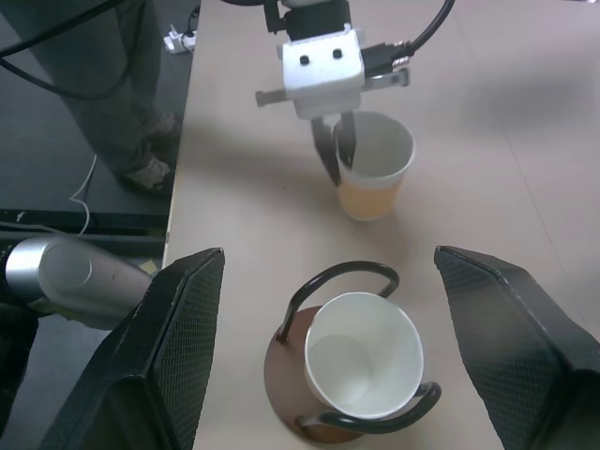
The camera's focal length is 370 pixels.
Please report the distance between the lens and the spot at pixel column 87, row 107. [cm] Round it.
83 centimeters.
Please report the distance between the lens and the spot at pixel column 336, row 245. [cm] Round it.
36 centimeters.
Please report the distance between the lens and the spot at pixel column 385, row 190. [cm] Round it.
32 centimeters.
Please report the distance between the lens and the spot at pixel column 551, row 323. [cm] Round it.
6 centimeters.
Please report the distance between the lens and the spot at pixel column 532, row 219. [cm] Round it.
39 centimeters.
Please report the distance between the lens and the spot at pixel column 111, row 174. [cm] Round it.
117 centimeters.
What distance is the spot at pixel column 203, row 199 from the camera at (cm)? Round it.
37 centimeters.
